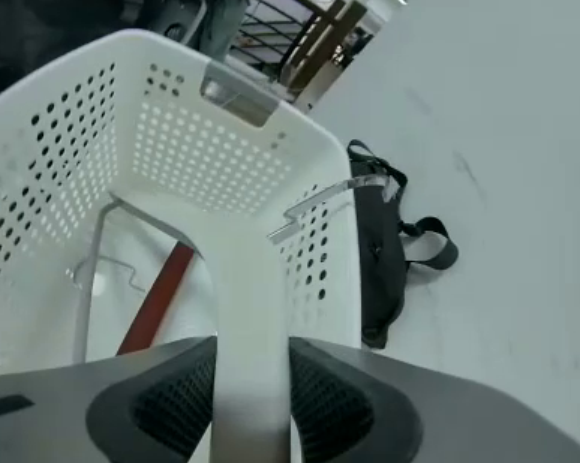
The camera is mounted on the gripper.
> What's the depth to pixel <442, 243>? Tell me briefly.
15.4 inches or so.
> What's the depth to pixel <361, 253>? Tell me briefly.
14.8 inches or so.
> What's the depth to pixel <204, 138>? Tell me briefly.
9.1 inches or so.
